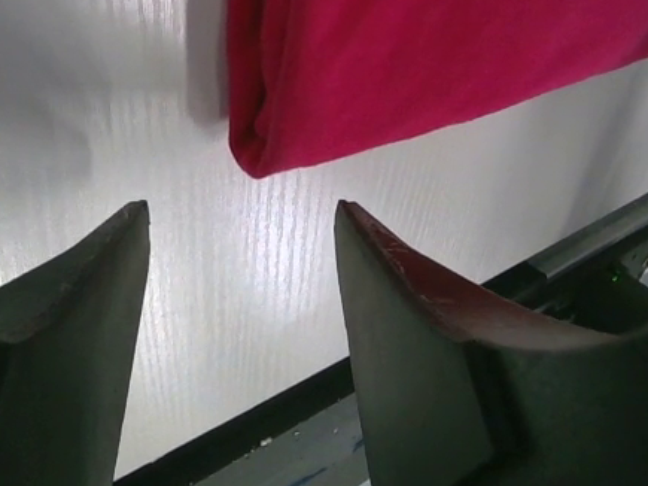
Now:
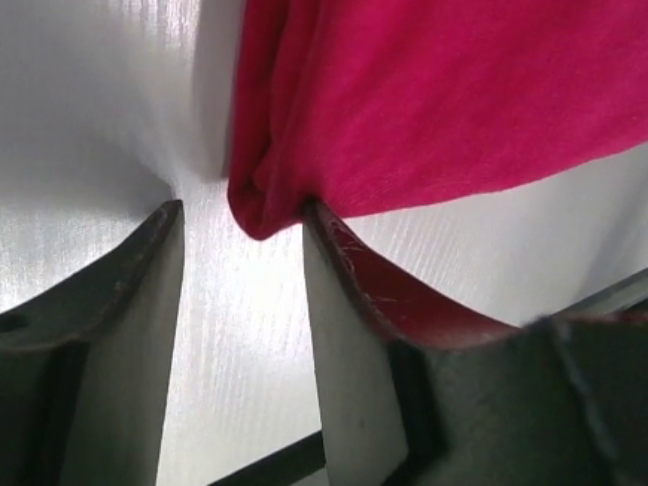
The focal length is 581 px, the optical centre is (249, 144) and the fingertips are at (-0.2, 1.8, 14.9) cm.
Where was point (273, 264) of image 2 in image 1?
[274, 205]
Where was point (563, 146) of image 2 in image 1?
[524, 77]
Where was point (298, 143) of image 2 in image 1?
[290, 91]
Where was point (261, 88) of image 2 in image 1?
[251, 43]
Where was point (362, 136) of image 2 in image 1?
[345, 77]
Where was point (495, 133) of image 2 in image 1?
[460, 68]
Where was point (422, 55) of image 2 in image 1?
[386, 5]
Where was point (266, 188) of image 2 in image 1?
[266, 135]
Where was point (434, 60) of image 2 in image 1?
[398, 5]
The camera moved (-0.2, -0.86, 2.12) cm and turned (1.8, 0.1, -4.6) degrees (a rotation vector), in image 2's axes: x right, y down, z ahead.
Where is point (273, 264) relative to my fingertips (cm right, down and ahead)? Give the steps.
Match in image 1: (274, 205)
Lens distortion: small
Corrected for the turn = (274, 205) rotated by (-1.8, -0.1, 4.6) degrees = (267, 225)
Shift in y = 225 - 264 = -39 px
Pixels from centre = 225 - 144 = 81 px
Depth = (focal length * move down - pixels from centre * move ahead) / shift = (581 * (-0.86) - 81 * 2.12) / (-39) = (-499.66 - 171.72) / (-39) = -671.38 / (-39) = 17.2 cm
Right of the camera = (x - centre x) * depth / focal length = (273 - 249) * 17.2 / 581 = 0.7 cm
Down from the camera = (y - centre y) * depth / focal length = (264 - 144) * 17.2 / 581 = 3.6 cm
From the fingertips = (right, down, depth) - fingertips = (0.7, 3.6, 17.2) - (-0.2, 1.8, 14.9) = (0.9, 1.8, 2.3) cm
Between the fingers? no
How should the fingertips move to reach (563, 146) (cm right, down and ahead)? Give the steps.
Match in image 1: (524, 77)
Lens distortion: small
Corrected for the turn = (524, 77) rotated by (-1.8, -0.1, 4.6) degrees = (526, 118)
Shift in x = 526 - 563 = -37 px
Pixels from centre = 526 - 249 = 277 px
Depth = (focal length * move right - pixels from centre * move ahead) / shift = (581 * (-0.2) - 277 * 2.12) / (-37) = (-116.2 - 587.24) / (-37) = -703.44 / (-37) = 19.0 cm
Right of the camera = (x - centre x) * depth / focal length = (563 - 249) * 19.0 / 581 = 10.3 cm
Down from the camera = (y - centre y) * depth / focal length = (146 - 144) * 19.0 / 581 = 0.1 cm
From the fingertips = (right, down, depth) - fingertips = (10.3, 0.1, 19.0) - (-0.2, 1.8, 14.9) = (10.5, -1.7, 4.1) cm
Between the fingers? no
